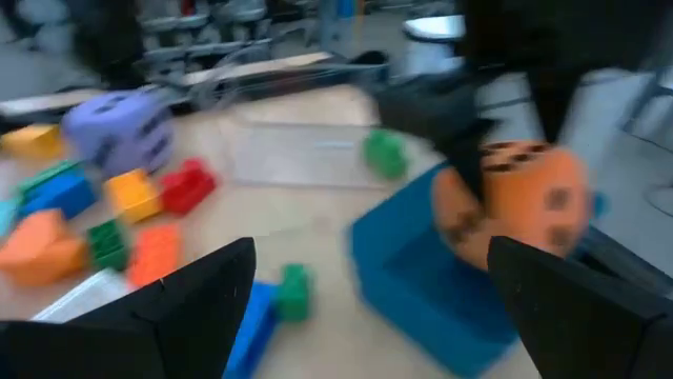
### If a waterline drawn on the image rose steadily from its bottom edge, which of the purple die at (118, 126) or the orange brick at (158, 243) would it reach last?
The purple die.

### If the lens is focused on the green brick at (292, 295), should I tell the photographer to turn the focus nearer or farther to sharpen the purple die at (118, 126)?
Farther.

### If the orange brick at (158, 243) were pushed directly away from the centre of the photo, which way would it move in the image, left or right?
Left.

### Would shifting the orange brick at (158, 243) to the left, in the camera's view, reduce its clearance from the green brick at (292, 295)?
No.

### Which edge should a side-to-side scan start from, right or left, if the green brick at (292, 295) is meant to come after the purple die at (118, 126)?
Left.

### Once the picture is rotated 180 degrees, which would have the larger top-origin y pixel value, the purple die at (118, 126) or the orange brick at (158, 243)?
The purple die.

